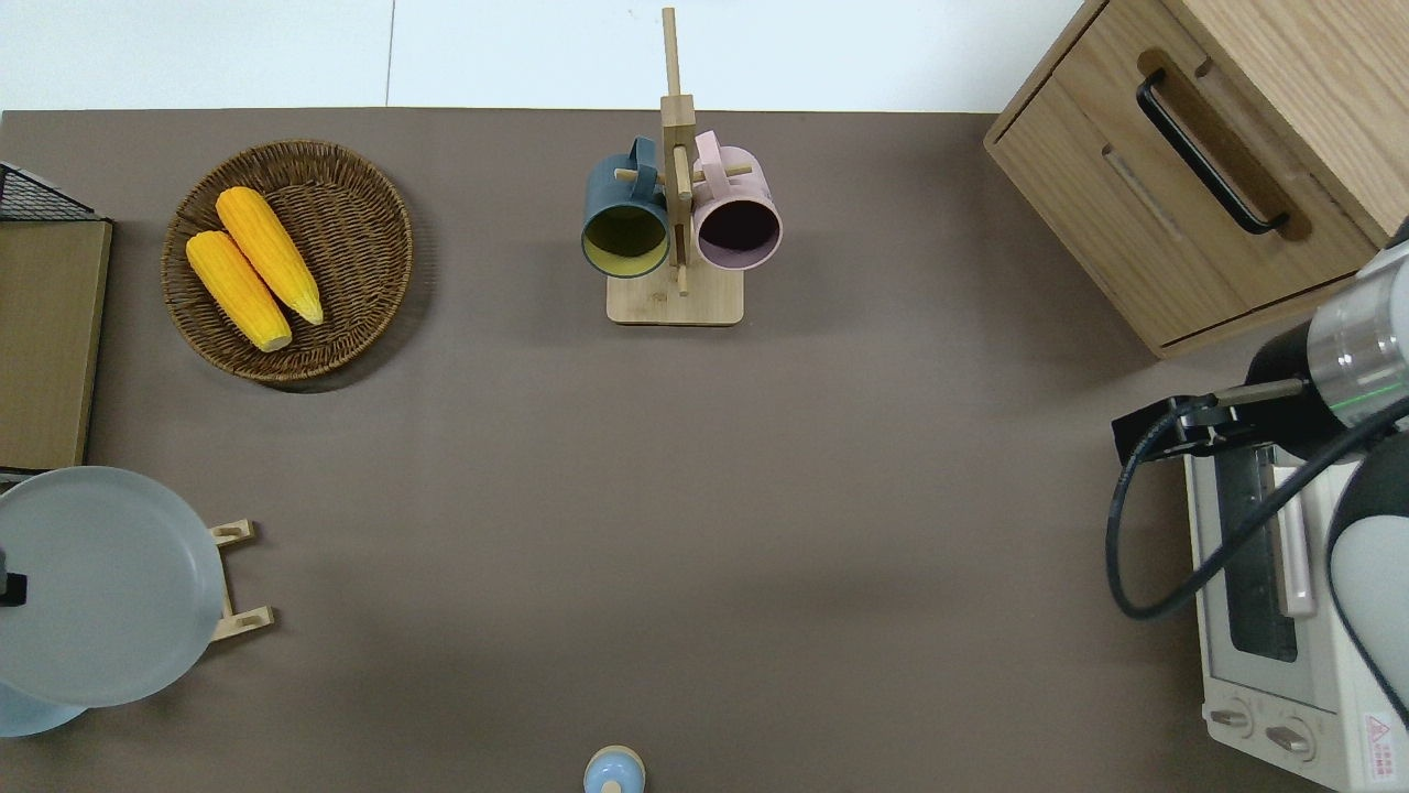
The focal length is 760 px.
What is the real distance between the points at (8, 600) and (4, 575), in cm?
2.0
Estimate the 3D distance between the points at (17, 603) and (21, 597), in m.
0.004
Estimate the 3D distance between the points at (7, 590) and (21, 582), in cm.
1.4
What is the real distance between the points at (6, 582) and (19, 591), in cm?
1.2
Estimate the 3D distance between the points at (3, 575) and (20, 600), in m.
0.03
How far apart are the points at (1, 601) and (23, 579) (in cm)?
1.8
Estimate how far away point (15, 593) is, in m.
0.53
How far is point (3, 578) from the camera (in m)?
0.52
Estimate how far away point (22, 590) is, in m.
0.53
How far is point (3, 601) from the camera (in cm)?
52.7
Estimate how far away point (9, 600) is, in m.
0.53
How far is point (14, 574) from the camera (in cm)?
53.1
